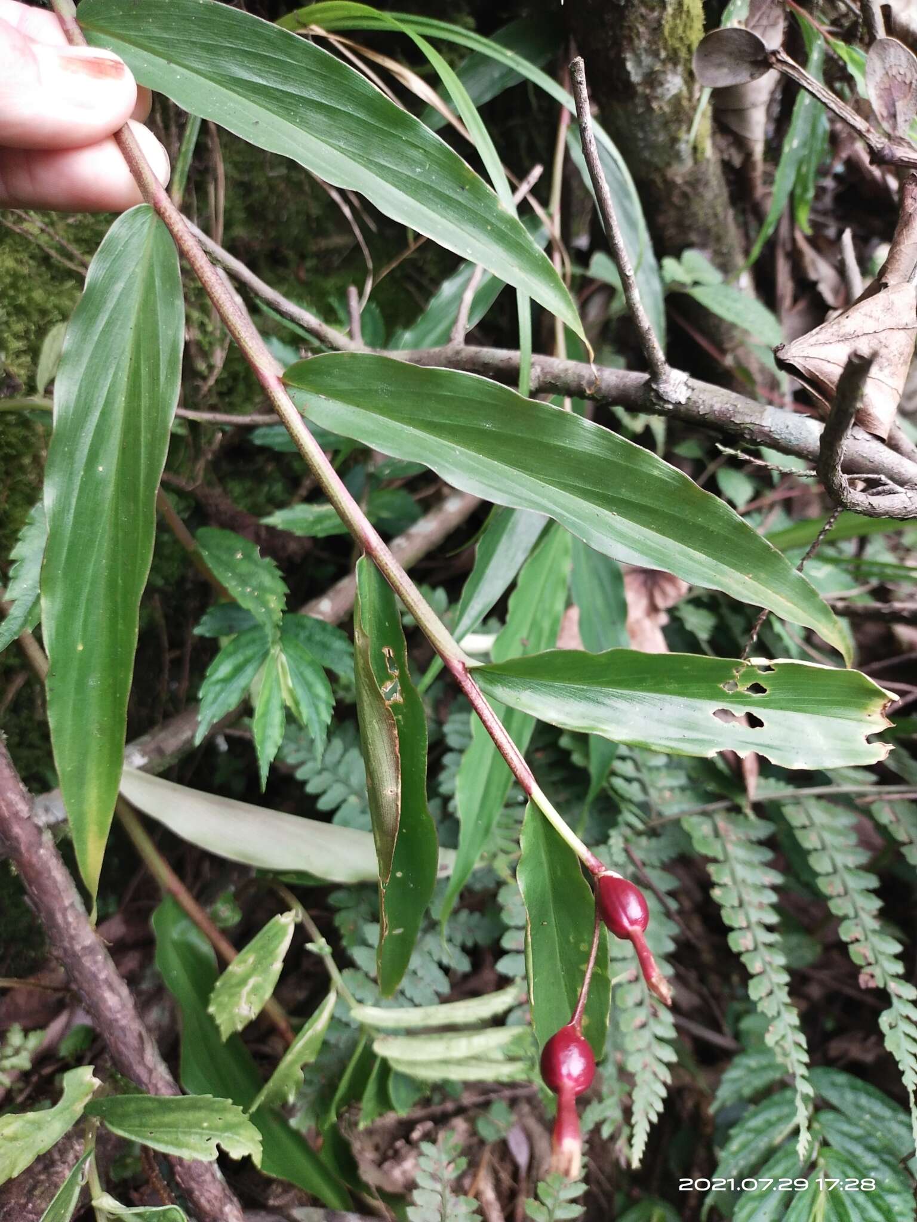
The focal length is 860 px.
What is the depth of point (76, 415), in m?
0.227
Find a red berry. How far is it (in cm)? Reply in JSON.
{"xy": [630, 925], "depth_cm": 17.0}
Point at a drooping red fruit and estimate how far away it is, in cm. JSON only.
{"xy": [566, 1088], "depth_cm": 15.9}
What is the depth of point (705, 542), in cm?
21.7
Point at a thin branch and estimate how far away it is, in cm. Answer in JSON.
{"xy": [619, 249], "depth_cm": 24.3}
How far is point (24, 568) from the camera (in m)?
0.270
